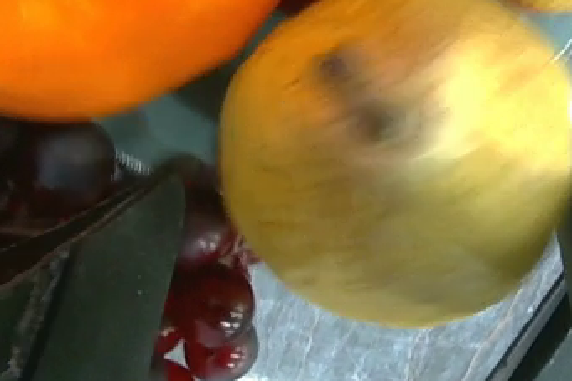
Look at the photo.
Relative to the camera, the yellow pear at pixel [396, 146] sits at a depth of 10.9 centimeters.
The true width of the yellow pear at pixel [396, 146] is 6.5 centimeters.
